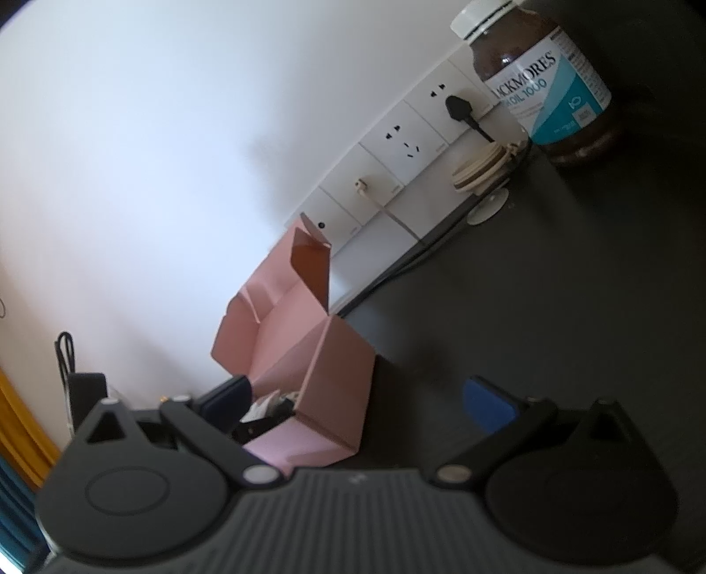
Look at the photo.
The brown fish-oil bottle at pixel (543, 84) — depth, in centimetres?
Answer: 17.8 cm
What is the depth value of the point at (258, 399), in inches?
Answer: 13.8 in
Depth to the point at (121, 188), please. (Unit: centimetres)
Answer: 50.4 cm
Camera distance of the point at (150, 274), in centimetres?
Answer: 59.5 cm
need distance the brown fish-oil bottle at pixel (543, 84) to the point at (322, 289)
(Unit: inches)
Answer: 10.5 in
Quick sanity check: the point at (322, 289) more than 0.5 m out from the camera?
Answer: no
